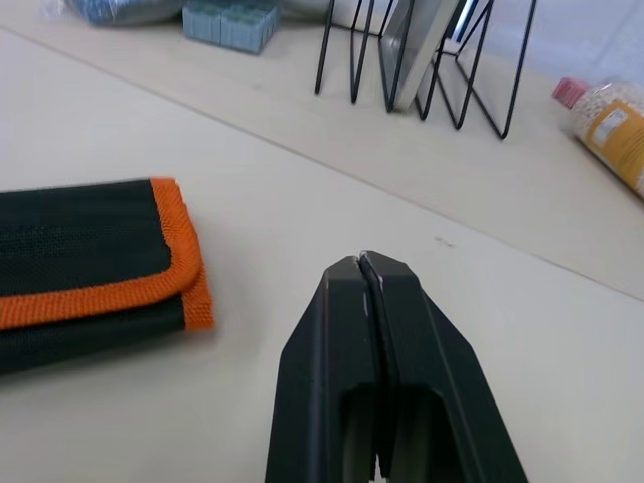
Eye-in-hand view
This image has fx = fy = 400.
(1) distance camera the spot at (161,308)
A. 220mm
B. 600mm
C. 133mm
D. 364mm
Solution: C
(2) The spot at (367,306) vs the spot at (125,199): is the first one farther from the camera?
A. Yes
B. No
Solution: B
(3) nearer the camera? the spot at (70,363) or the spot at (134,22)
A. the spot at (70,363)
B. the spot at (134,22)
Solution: A
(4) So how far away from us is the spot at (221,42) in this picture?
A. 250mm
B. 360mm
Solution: B
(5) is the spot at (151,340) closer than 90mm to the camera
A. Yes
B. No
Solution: B
